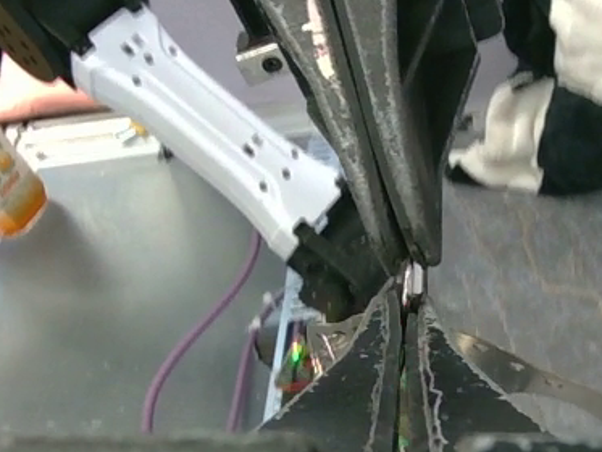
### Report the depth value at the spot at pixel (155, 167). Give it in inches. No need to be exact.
About 32 in.

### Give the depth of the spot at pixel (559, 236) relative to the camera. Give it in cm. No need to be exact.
Somewhere near 59 cm.

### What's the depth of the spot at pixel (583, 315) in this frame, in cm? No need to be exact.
Close to 53 cm.

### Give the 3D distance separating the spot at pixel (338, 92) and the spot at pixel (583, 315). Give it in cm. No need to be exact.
My estimate is 46 cm.

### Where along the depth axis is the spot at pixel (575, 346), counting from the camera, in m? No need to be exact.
0.52 m.

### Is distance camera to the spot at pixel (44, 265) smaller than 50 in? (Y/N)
Y

